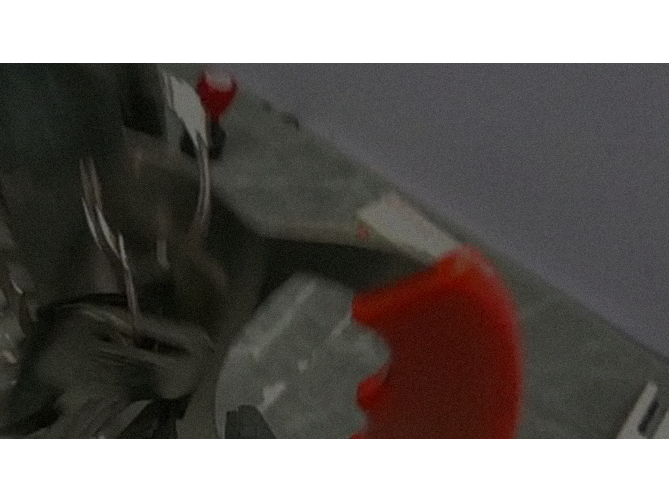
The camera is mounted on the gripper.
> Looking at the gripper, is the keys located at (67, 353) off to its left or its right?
left
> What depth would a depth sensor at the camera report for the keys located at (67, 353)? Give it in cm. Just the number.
10.6
